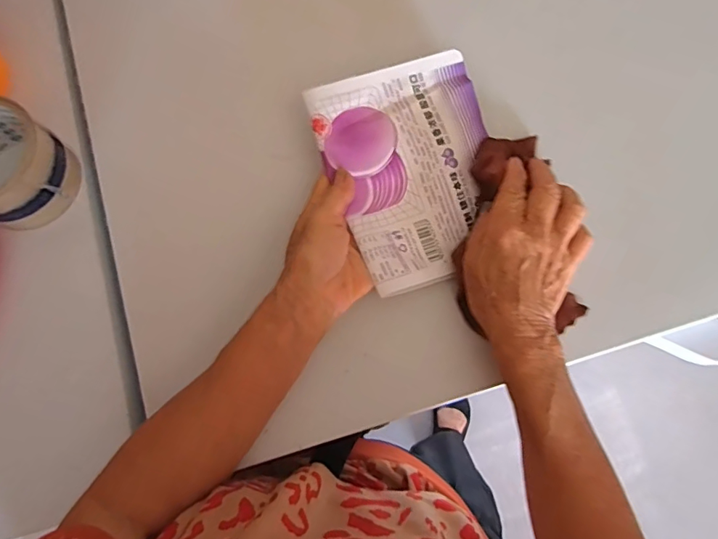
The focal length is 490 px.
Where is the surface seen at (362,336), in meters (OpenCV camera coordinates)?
(0.003, 0.053, 0.386)

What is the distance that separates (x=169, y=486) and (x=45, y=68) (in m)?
0.382

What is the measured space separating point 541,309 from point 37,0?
0.532 meters

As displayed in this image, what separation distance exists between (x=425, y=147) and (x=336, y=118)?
0.247ft

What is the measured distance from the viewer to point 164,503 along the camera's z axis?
0.311 metres

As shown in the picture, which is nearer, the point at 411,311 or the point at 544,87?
the point at 411,311

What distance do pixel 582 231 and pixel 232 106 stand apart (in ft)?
1.048

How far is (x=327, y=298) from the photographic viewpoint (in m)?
0.342

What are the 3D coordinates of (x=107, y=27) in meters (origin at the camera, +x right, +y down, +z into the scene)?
(-0.241, -0.231, 0.472)

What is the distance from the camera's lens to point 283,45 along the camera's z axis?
466mm

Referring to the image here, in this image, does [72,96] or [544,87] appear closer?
[72,96]

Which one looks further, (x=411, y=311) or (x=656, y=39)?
(x=656, y=39)

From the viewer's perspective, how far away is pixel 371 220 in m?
0.386

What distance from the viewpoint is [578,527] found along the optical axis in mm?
309

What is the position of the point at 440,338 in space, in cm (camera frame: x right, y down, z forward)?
(6.4, 5.4, 38.5)

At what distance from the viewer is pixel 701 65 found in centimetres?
59.4

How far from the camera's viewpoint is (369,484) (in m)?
0.414

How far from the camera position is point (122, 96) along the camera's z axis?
1.474 ft

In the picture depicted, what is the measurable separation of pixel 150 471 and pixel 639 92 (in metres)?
0.671

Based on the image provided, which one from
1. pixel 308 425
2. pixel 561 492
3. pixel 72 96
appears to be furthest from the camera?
pixel 72 96

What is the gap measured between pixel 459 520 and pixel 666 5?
0.625 m

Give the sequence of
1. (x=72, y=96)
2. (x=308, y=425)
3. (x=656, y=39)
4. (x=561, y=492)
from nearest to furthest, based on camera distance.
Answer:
(x=561, y=492), (x=308, y=425), (x=72, y=96), (x=656, y=39)

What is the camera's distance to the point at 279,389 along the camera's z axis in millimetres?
346
